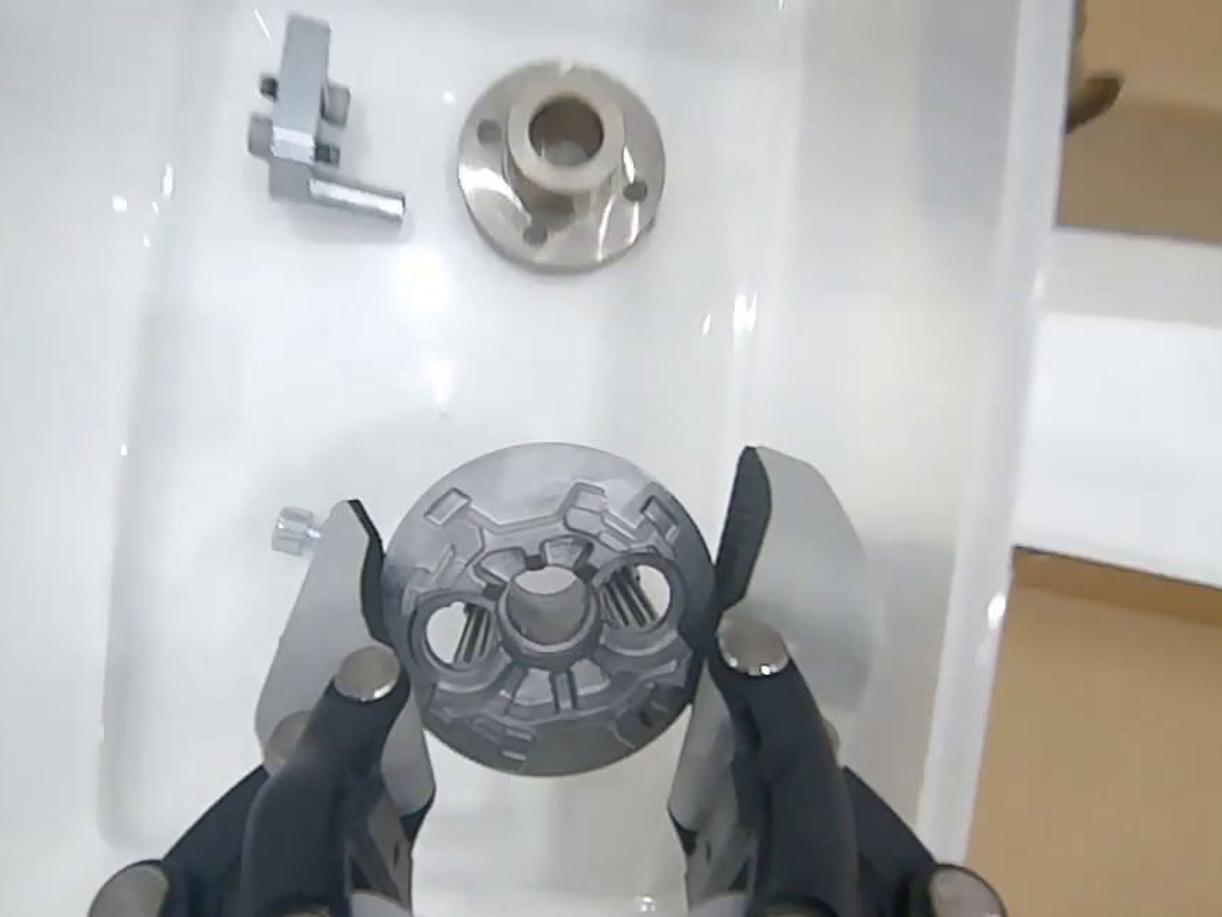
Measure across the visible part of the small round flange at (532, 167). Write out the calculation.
Physical size ≈ 5.7 cm
Edges: (458, 167), (665, 167)
Apparent size = 665 - 458 = 207 px
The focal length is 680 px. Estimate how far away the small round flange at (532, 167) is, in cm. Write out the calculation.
Distance = focal length * physical size / apparent size = 680 * 5.7 / 207 = 18.7 cm
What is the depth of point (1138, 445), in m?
0.20
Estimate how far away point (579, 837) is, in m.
0.20
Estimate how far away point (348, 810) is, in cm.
7.3
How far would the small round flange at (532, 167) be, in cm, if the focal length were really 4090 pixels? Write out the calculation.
Distance = focal length * physical size / apparent size = 4090 * 5.7 / 207 = 112.6 cm
